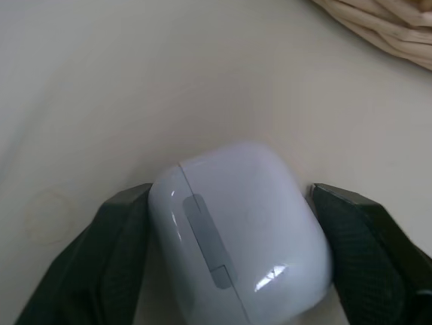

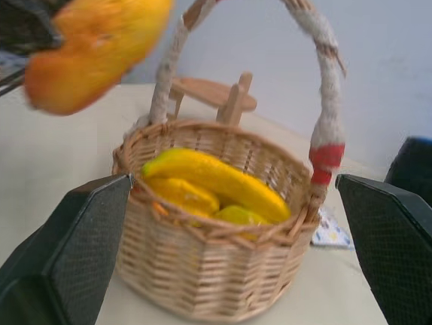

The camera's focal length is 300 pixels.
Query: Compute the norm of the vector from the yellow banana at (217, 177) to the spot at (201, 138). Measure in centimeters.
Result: About 6.9 centimetres
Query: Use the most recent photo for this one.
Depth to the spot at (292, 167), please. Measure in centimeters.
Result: About 36.5 centimetres
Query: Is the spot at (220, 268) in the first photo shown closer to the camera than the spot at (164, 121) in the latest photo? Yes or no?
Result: Yes
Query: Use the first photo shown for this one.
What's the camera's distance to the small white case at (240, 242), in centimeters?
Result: About 7.6 centimetres
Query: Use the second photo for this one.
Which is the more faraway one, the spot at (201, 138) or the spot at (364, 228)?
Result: The spot at (201, 138)
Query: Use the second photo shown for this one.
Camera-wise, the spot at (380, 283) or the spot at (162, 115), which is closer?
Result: The spot at (380, 283)
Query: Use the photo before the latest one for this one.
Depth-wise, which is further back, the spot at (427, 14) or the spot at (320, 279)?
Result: The spot at (427, 14)
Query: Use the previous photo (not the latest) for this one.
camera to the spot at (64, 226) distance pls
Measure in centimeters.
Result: About 10.0 centimetres
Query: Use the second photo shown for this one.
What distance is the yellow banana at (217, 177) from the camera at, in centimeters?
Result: About 33.1 centimetres
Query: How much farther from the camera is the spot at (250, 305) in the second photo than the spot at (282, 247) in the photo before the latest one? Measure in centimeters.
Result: 16.7 centimetres
